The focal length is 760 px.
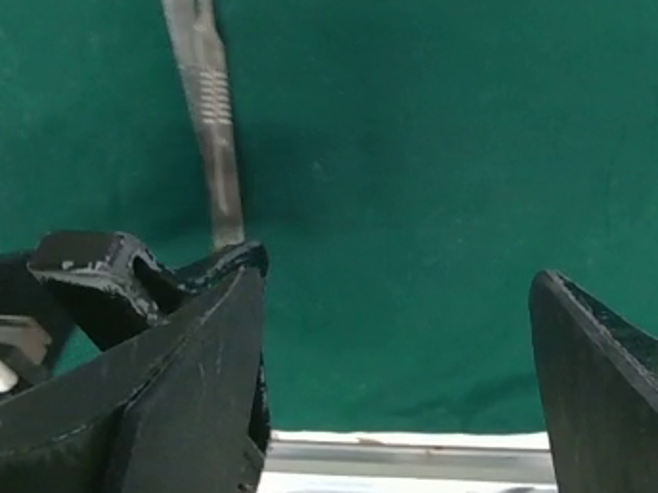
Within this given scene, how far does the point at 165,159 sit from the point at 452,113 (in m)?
0.113

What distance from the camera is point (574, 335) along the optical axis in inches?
4.29

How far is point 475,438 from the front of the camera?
1.153 feet

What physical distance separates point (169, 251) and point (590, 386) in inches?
9.56

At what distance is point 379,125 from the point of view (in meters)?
0.277

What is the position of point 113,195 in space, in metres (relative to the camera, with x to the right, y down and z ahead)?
(-0.086, -0.021, 0.312)

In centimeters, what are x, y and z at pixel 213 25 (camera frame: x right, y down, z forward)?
(-4.1, -7.9, 26.9)

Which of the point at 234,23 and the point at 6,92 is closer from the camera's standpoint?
the point at 234,23

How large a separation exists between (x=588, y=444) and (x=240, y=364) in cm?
5.9

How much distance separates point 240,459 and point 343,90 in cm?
16.9

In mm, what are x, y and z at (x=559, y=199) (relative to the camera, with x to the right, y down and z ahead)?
(87, -18, 279)

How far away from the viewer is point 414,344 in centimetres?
32.2

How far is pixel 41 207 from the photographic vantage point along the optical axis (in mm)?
321

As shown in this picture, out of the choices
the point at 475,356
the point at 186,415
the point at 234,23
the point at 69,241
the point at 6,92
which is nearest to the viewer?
the point at 186,415

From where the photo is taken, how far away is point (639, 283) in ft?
0.952

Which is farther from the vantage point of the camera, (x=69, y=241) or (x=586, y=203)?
(x=586, y=203)

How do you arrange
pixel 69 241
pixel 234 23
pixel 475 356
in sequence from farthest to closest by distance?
pixel 475 356
pixel 234 23
pixel 69 241

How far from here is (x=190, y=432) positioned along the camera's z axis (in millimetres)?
103

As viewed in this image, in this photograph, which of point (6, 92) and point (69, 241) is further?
point (6, 92)

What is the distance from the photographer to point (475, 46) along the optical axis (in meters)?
0.256

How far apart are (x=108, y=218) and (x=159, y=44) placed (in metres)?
0.080

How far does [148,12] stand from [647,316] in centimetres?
22.5

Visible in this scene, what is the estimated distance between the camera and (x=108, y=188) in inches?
12.21
